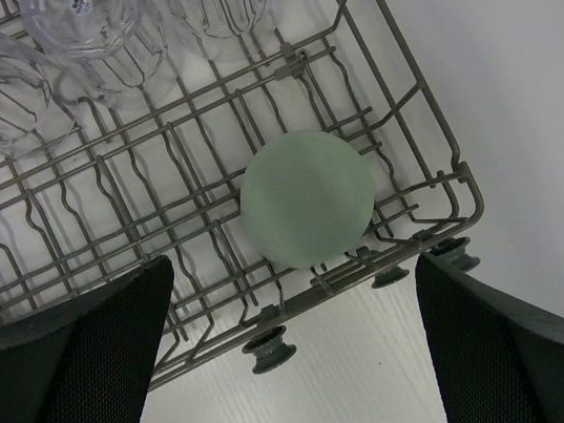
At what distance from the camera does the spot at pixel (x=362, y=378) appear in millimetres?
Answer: 320 mm.
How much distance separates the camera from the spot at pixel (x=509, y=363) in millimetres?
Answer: 80 mm.
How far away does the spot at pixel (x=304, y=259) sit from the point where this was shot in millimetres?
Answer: 183 mm.
